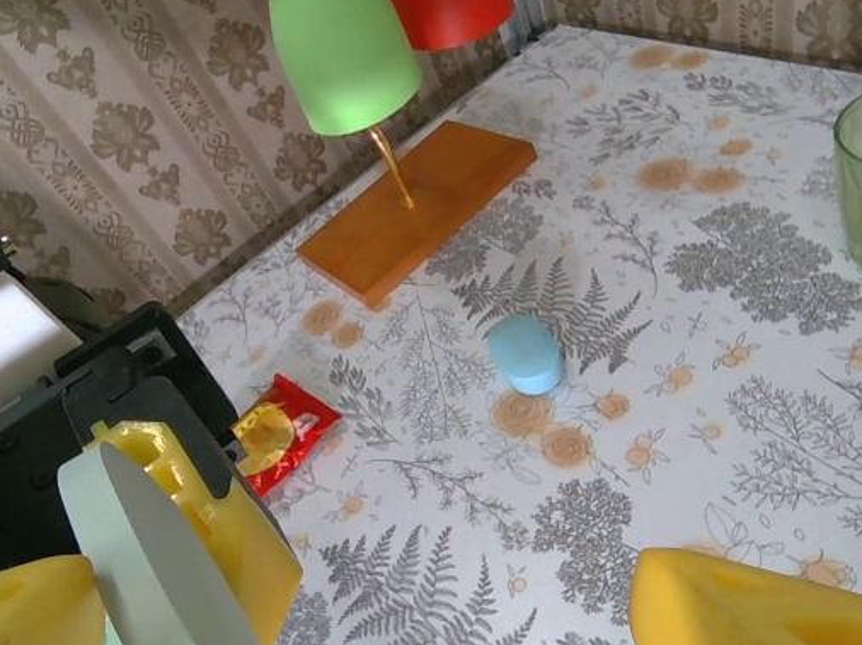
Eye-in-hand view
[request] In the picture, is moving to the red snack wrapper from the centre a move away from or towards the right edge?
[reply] away from
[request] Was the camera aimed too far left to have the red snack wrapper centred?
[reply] no
